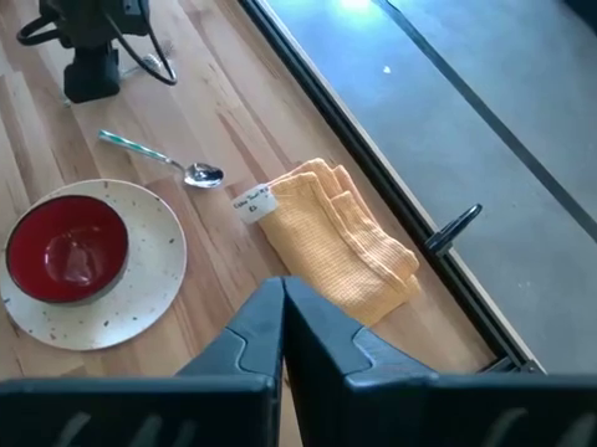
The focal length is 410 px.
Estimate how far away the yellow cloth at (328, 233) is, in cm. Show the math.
True span ≈ 19.6 cm
Opposite edges: (281, 176), (391, 310)
Span in the image = √((391 − 281)² + (310 − 176)²) = 173 px
Depth = focal length × true span ÷ span in the image = 410 × 19.6 ÷ 173 = 46.5 cm
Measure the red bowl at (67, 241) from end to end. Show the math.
True span ≈ 11.4 cm
Opposite edges: (14, 281), (119, 218)
Span in the image = √((119 − 14)² + (281 − 218)²) = 122 px
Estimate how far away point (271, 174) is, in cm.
54.1
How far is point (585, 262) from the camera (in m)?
1.545
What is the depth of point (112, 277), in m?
0.398
